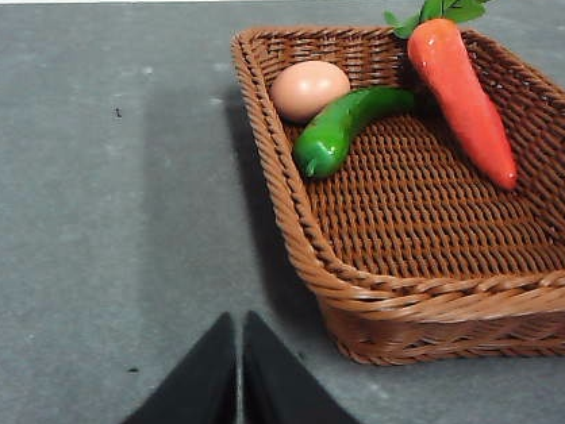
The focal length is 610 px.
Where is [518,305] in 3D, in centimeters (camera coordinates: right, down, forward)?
(8.3, 3.3, 22.6)

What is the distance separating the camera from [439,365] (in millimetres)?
284

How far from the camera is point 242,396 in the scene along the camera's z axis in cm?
25.4

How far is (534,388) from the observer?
0.279m

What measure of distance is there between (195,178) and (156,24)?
30.7 centimetres

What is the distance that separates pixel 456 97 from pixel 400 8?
0.361 metres

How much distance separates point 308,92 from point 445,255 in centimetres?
15.1

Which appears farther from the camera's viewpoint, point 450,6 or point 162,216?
point 450,6

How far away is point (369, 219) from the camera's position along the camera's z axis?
352mm

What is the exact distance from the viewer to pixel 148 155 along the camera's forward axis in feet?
1.359

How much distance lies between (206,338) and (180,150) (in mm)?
326

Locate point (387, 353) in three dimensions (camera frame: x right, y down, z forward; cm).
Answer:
(4.4, 5.9, 26.5)

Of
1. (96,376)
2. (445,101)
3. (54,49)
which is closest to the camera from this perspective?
(96,376)

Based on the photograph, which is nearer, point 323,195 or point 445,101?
point 323,195

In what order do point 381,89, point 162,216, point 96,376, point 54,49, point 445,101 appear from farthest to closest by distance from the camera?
point 54,49 > point 381,89 > point 445,101 > point 162,216 > point 96,376

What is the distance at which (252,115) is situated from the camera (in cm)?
34.0

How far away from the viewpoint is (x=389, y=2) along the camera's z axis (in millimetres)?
754

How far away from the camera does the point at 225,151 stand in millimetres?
427

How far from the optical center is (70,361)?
0.268m

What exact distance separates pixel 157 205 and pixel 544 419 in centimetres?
22.6

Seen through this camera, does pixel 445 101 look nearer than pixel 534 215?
No

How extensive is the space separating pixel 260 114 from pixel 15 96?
247mm

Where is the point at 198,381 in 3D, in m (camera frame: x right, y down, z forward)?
(-0.013, 0.025, 0.093)
